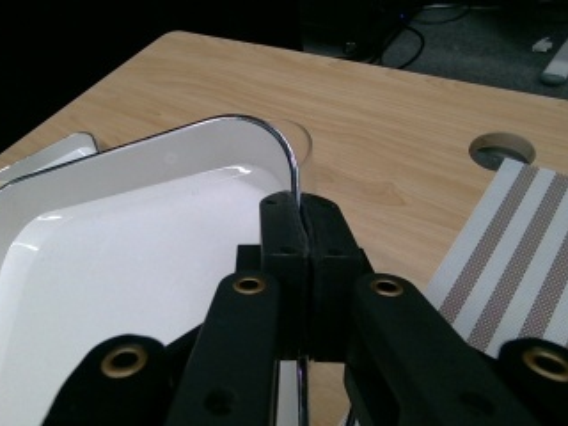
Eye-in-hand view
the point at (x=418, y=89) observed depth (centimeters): 41.4
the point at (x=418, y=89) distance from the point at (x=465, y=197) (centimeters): 15.3
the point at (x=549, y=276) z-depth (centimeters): 26.4
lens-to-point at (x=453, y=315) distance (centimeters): 26.0
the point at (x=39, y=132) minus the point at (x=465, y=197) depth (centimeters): 21.0
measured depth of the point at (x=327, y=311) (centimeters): 8.1
